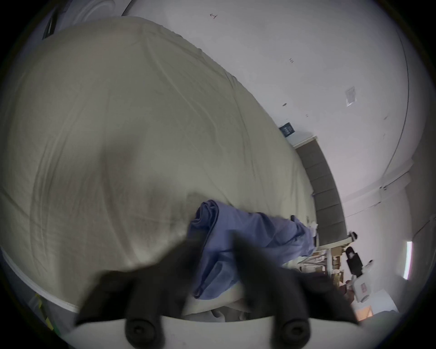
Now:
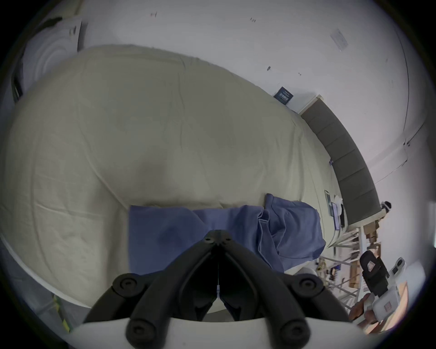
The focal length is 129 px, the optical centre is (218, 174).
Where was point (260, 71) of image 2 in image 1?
[276, 104]
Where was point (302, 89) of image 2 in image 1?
[304, 128]
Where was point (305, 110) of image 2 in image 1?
[300, 146]
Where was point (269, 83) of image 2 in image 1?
[280, 117]
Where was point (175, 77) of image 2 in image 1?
[235, 103]
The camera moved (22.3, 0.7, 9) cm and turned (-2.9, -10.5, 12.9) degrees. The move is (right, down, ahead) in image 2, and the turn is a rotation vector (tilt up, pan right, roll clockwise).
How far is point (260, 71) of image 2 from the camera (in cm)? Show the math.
Match in image 1: (276, 104)
Lens distortion: too large to triangulate
Depth by eye ≈ 80.7 cm
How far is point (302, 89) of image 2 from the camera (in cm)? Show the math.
Match in image 1: (304, 128)
Lens distortion: too large to triangulate
Depth by eye ≈ 90.1 cm
